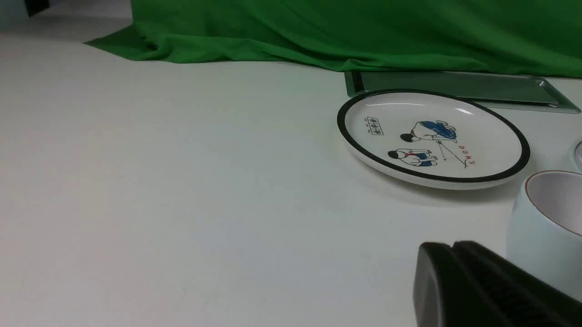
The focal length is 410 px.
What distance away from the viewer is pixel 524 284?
3.79 inches

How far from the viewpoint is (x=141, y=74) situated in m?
0.557

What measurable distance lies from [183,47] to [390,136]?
0.338 m

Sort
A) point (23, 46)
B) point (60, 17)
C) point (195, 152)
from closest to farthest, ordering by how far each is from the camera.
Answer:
point (195, 152) → point (23, 46) → point (60, 17)

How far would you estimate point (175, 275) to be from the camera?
11.07 inches

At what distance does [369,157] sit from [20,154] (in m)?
0.327

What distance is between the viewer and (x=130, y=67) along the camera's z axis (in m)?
0.572

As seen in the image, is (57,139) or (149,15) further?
(149,15)

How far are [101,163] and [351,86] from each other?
32.9cm

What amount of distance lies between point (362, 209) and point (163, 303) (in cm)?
17.3

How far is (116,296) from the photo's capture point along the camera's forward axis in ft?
0.869

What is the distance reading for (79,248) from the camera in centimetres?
29.7

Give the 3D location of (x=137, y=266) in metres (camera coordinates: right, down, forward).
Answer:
(-0.108, 0.068, 0.286)

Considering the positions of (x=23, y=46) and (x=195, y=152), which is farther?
(x=23, y=46)

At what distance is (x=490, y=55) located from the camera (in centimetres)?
61.3

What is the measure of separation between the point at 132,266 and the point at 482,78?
0.535 metres

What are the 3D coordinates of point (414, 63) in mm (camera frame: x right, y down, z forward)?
(178, -154, 599)

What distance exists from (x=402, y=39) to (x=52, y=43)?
52.9 cm

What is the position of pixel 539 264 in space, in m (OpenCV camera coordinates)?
(0.149, 0.058, 0.248)

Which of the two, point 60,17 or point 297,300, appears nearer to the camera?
point 297,300

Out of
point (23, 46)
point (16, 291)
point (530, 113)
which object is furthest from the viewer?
point (23, 46)

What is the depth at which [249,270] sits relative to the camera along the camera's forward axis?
28.8 centimetres

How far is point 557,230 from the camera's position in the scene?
0.756 ft
